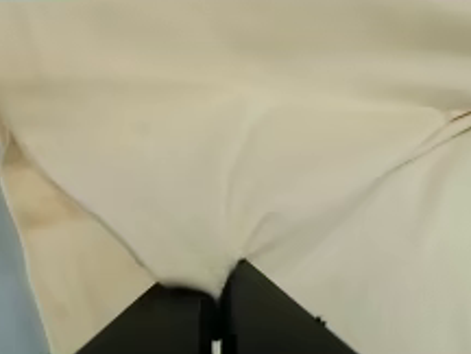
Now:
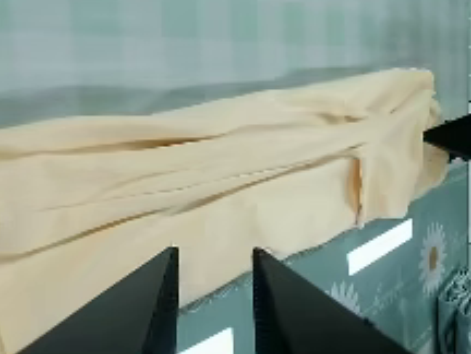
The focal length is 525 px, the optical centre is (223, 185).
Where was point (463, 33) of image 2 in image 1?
out of view
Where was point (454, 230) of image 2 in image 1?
out of view
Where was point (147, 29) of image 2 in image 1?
out of view
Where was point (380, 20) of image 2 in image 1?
out of view
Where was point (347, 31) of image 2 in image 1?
out of view
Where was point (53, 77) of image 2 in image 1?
out of view
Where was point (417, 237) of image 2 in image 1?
out of view
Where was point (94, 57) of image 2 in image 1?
out of view
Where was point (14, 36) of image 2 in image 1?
out of view
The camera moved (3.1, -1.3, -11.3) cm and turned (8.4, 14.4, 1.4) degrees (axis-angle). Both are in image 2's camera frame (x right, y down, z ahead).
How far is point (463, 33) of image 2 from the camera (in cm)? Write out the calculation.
In image 1: out of view, so can't triangulate
Depth ≈ 88.3 cm
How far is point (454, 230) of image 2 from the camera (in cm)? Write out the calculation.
In image 1: out of view, so can't triangulate
Depth ≈ 89.0 cm
